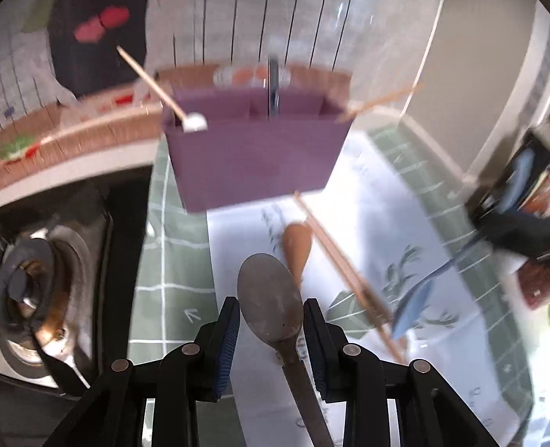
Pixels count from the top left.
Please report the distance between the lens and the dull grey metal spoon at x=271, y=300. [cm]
12
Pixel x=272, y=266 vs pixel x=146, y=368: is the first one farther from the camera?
yes
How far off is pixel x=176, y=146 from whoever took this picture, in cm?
18
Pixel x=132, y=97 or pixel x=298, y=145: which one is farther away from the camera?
pixel x=132, y=97
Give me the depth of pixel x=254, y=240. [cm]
24
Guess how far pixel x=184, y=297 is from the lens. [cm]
18
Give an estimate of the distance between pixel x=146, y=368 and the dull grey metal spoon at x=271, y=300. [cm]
7
